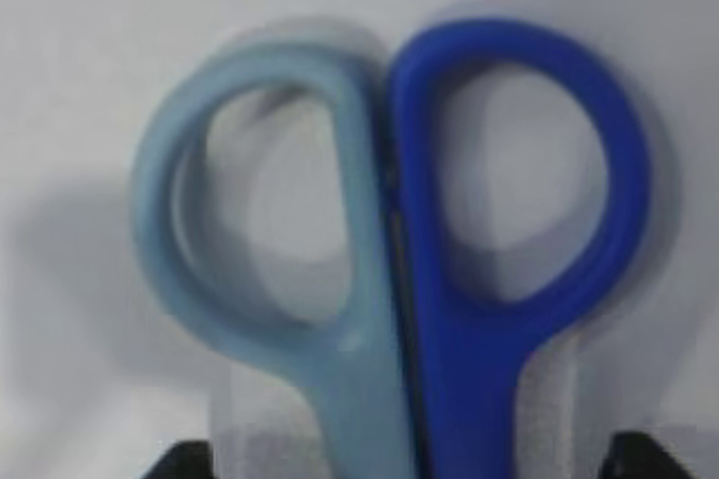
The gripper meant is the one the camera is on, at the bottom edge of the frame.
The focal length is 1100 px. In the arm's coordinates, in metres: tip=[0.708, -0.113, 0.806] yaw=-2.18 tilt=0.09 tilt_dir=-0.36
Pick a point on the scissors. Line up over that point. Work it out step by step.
Scissors: pixel (443, 417)
Where the gripper would land: (402, 467)
Offset right in the image: about 0.004 m
Offset up in the image: about 0.006 m
Image right, in the arm's axes = (cos(yaw), sin(yaw)) = (cos(-2.18), sin(-2.18)) = (-0.572, -0.820)
Image up, in the arm's axes = (-sin(yaw), cos(yaw)) = (0.820, -0.572)
Move = offset right * image right + offset up * image up = 0.004 * (-0.572, -0.820) + 0.006 * (0.820, -0.572) = (0.003, -0.007) m
Goal = tip + move = (0.708, -0.113) + (0.003, -0.007) = (0.711, -0.120) m
Distance to move = sqrt(0.003^2 + (-0.007)^2) = 0.008 m
Already lined up (within 0.02 m)? 0.008 < 0.02, so yes
